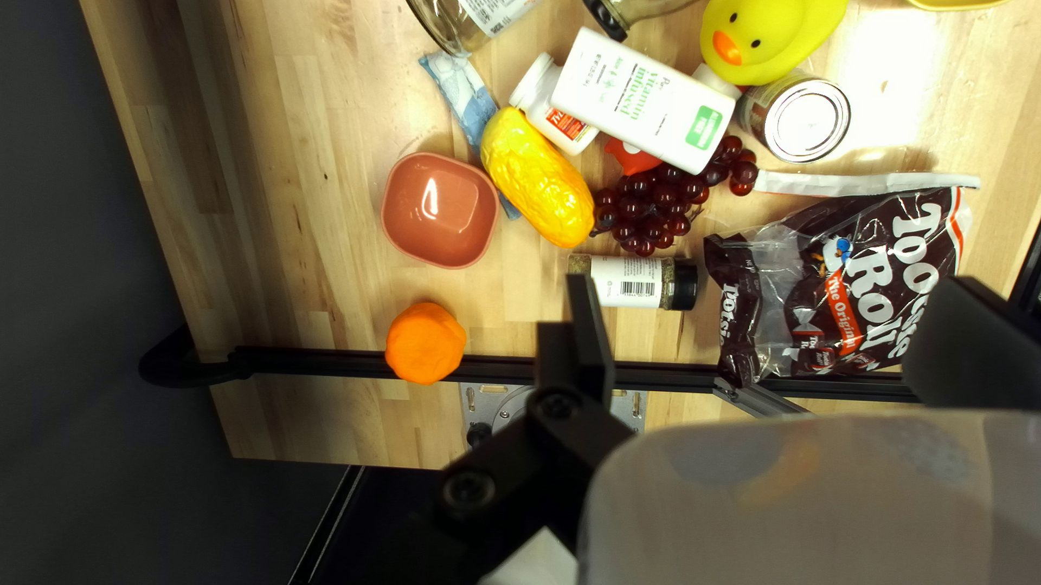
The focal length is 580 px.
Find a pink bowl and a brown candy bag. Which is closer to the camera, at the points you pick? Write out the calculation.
Pink bowl: at (439, 214), depth: about 49.6 cm
Brown candy bag: at (826, 275), depth: about 43.9 cm
Compare the depths: 43.9 < 49.6
Answer: brown candy bag
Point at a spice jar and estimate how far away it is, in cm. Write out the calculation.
Position in the image: (634, 281)
Edges: (631, 307), (633, 257)
Apparent span = sqrt((633 - 631)^2 + (307 - 257)^2) = 50 px
Physical span: about 4.1 cm
Depth = focal length * physical span / apparent span = 580 * 4.1 / 50 = 47.6 cm
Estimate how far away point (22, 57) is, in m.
0.449
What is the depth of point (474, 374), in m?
0.562
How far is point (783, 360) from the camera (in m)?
0.481
